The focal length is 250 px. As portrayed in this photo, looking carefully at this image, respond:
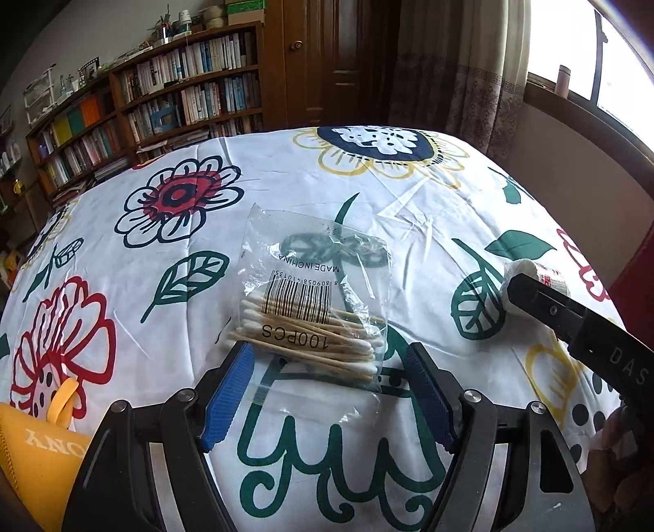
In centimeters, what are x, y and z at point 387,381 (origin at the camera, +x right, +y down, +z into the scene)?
(2.9, 5.1, 11.5)

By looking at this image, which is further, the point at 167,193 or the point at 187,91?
the point at 187,91

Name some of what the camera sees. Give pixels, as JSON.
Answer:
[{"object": "yellow speaker", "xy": [32, 462]}]

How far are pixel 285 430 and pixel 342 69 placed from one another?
1.72 metres

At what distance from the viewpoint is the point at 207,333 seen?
0.408ft

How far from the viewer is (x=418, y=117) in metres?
1.15

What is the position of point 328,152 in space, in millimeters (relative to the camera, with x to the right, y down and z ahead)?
(0, -140, 258)

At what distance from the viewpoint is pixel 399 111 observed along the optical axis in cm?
123.4

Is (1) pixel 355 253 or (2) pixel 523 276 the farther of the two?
(1) pixel 355 253

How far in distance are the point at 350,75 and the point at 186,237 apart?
162.1 cm

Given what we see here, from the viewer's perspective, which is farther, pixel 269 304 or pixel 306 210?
pixel 306 210

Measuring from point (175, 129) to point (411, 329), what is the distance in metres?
1.46

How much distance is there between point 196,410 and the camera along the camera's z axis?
0.07m

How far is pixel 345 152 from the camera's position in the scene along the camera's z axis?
261mm

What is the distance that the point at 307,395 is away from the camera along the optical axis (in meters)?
0.11

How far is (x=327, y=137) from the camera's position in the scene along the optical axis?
28.1 centimetres

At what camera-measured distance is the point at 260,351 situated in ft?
0.40

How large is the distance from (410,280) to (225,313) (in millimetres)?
113
